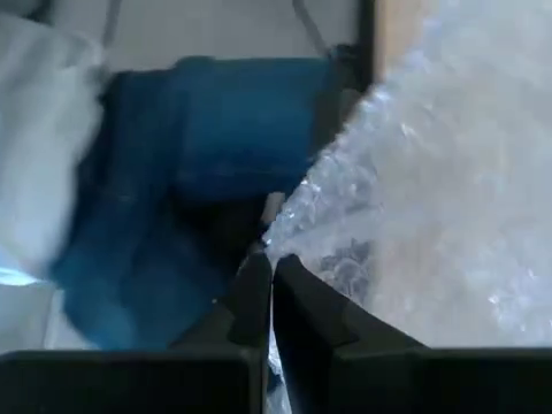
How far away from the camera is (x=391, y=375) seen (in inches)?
1.67

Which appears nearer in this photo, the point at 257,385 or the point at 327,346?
the point at 257,385

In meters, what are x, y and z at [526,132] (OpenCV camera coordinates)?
(0.142, -0.042, 0.225)

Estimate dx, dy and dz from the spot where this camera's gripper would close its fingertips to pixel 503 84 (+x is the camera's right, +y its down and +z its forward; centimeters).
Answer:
(13.2, -9.1, 12.0)

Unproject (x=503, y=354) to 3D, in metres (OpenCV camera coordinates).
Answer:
(0.021, 0.014, 0.037)

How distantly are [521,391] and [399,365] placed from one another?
0.42 inches

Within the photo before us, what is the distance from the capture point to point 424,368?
0.121 feet

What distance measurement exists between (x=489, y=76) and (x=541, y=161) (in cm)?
5.7

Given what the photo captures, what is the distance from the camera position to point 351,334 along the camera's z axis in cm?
6.3

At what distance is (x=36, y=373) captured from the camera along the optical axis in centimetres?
3.1

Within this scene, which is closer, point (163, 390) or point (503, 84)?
point (163, 390)

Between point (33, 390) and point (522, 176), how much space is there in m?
0.252

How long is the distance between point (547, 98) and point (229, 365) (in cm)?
25.7

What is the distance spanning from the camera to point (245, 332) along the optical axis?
0.061 m

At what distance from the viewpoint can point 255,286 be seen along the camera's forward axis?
3.15 inches

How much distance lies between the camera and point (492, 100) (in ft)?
0.755

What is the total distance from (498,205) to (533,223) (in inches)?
0.75

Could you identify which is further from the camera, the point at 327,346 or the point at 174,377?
the point at 327,346

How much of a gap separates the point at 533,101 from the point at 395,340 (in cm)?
22.3

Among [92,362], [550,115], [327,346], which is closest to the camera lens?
[92,362]

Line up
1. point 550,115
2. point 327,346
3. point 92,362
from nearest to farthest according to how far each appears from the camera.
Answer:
1. point 92,362
2. point 327,346
3. point 550,115

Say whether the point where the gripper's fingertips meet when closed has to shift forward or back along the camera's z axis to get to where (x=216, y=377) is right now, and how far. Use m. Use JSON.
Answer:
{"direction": "back", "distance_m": 0.076}

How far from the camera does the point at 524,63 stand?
0.749 ft

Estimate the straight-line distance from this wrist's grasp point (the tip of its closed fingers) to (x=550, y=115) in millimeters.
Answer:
202

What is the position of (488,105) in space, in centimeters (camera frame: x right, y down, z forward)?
(12.4, -6.0, 23.0)

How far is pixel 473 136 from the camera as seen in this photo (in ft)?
0.754
